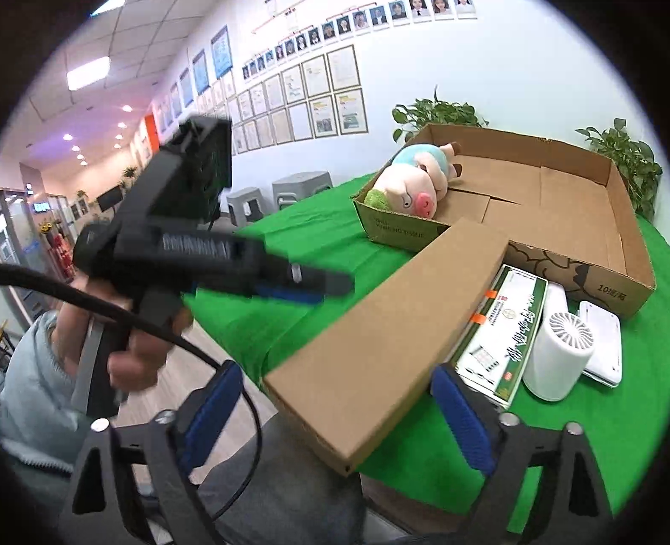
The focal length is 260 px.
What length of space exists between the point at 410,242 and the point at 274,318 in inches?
8.09

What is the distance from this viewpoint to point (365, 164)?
1.60 m

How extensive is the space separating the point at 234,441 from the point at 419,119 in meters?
1.61

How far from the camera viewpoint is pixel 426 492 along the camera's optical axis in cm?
12.5

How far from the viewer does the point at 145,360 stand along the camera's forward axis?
0.13 meters

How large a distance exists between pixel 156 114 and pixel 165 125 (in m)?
0.45

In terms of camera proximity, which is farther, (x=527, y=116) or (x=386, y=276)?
(x=527, y=116)

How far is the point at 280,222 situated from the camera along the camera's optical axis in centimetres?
57.1

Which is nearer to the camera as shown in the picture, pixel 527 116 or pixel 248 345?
pixel 248 345

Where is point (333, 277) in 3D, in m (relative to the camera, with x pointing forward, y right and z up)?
(0.152, -0.001, -0.003)

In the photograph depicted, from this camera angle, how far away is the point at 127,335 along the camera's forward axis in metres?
0.13

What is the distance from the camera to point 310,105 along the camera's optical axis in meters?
1.59

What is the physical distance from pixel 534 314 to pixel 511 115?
1250 mm

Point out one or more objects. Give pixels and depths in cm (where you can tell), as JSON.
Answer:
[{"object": "long flat cardboard box", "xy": [390, 332]}, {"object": "big open carton", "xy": [589, 267]}, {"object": "green-white packet", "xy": [504, 332], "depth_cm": 17.3}, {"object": "plush pig", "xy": [413, 182], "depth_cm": 34.1}, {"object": "white fan", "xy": [559, 357]}]

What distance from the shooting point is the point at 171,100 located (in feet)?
8.96

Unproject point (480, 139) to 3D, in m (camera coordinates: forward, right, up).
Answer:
(0.440, 0.310, 0.290)

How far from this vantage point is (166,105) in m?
2.87

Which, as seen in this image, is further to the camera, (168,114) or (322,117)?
(168,114)
